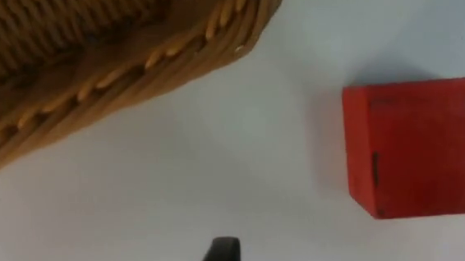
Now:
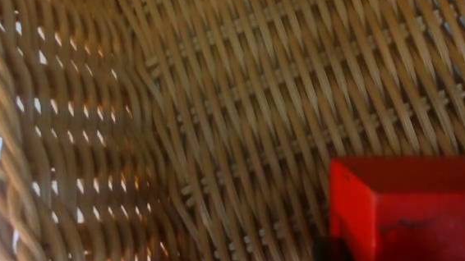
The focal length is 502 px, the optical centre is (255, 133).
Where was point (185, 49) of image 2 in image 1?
out of view
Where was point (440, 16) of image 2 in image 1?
out of view
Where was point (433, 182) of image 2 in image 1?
on the gripper
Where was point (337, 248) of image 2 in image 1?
on the gripper
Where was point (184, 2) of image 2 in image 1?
out of view
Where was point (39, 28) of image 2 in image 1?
out of view
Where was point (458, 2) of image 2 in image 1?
out of view
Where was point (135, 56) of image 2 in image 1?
out of view
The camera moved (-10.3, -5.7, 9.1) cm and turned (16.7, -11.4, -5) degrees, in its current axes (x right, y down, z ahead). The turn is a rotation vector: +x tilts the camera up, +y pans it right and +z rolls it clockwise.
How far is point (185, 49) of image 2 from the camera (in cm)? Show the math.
In image 1: out of view, so can't triangulate
Estimated depth ≈ 17.9 cm
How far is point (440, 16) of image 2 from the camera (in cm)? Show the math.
In image 1: out of view, so can't triangulate
Estimated depth ≈ 16.5 cm
